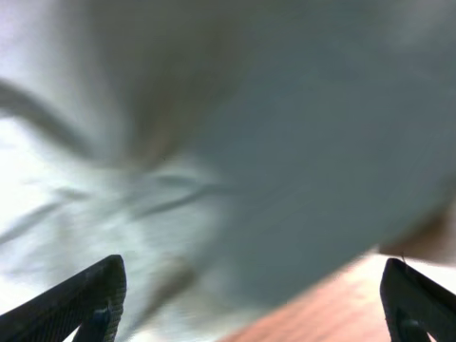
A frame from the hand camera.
Query: Are the gripper and the white garment at (352, 93) aligned to within 4 cm? Reply YES or NO.
Result: NO
